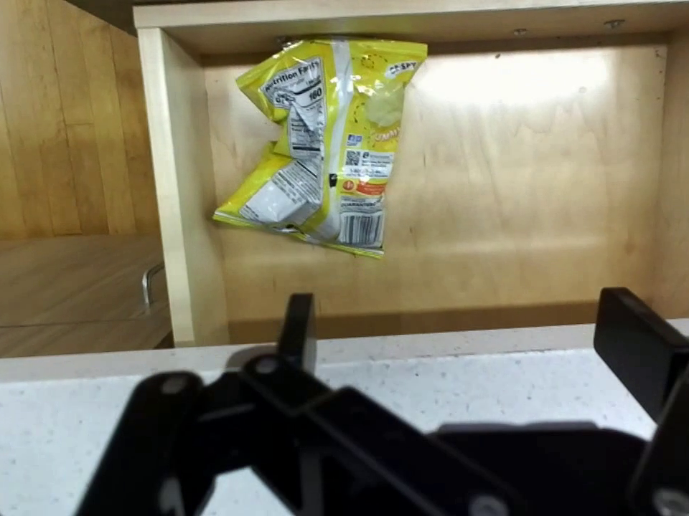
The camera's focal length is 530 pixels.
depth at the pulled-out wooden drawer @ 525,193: 0.396 metres.
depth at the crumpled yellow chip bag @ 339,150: 0.348 metres.
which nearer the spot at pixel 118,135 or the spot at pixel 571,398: The spot at pixel 571,398.
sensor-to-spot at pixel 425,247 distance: 0.405 metres.
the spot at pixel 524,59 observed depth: 0.375 metres.
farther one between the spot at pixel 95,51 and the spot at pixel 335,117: The spot at pixel 95,51.
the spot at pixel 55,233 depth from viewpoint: 1.127 metres.
